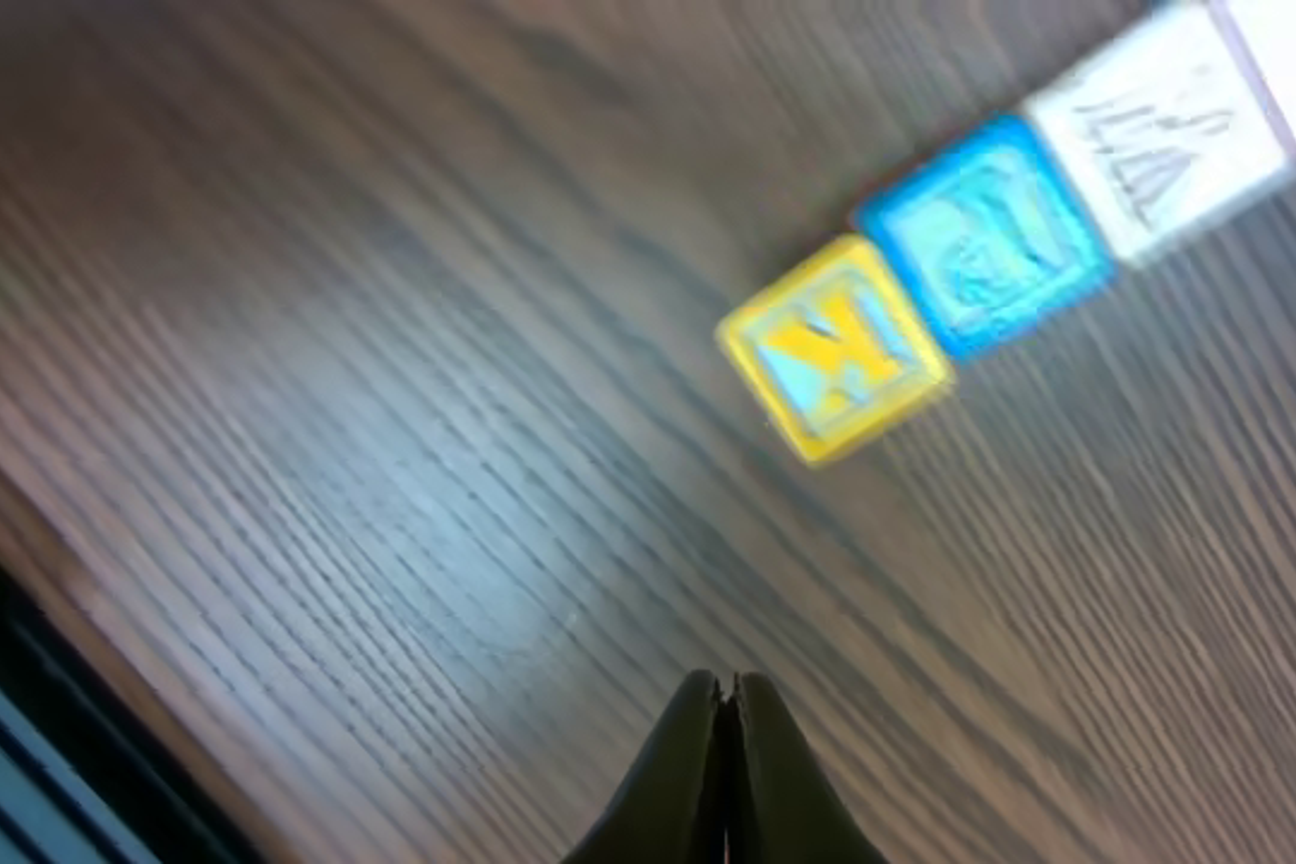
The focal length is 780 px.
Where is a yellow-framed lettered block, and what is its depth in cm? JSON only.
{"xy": [834, 351], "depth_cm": 13.3}
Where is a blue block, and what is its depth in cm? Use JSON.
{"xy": [982, 231], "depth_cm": 12.4}
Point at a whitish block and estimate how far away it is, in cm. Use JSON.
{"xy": [1153, 121], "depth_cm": 11.8}
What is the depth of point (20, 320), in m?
0.185
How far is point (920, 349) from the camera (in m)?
0.130
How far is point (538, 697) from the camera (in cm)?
19.2
